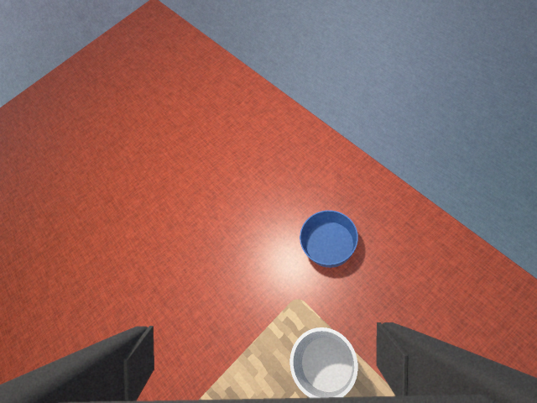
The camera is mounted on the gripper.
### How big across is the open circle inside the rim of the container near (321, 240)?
7.2 centimeters

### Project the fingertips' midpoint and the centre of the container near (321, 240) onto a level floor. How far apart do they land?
14.8 centimeters

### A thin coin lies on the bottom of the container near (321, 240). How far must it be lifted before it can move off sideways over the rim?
2.9 centimeters

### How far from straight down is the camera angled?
28 degrees

